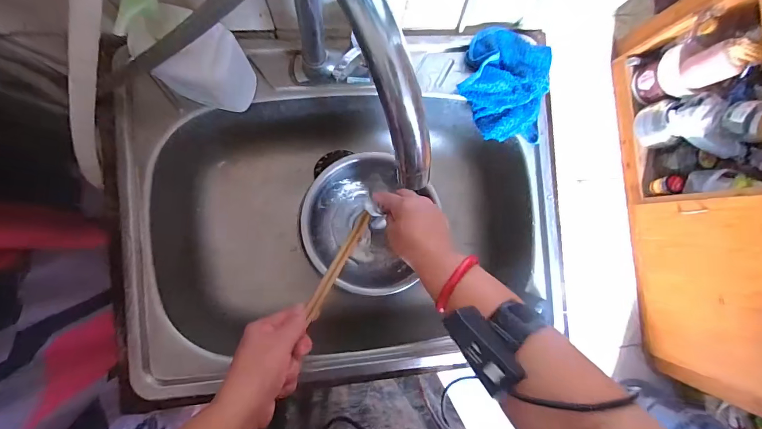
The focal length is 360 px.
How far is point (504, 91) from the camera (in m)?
0.425
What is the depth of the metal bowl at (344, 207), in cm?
49.3
